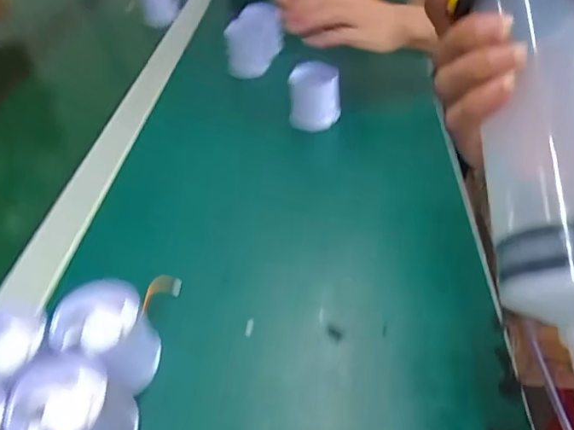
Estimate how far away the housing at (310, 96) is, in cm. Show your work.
Opposite edges: (314, 60), (314, 132)
Real size ≈ 8.2 cm
Size in pixels = 132 - 60 = 72 px
Focal length ≈ 500 px
Distance = focal length * real size / size in pixels = 500 * 8.2 / 72 = 56.9 cm
